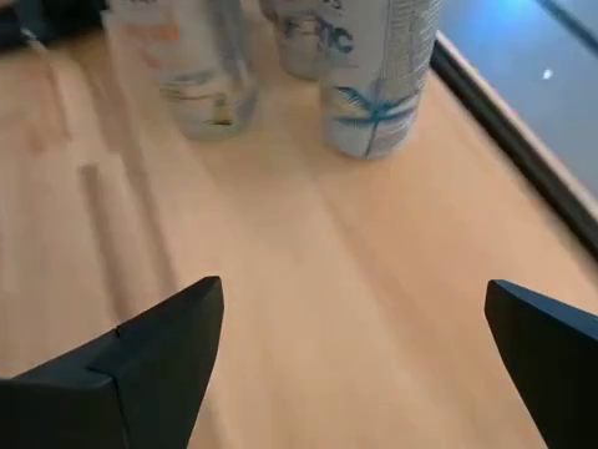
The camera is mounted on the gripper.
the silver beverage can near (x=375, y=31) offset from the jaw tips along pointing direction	0.08 meters.
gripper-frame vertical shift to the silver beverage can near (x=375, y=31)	0.07 meters up.
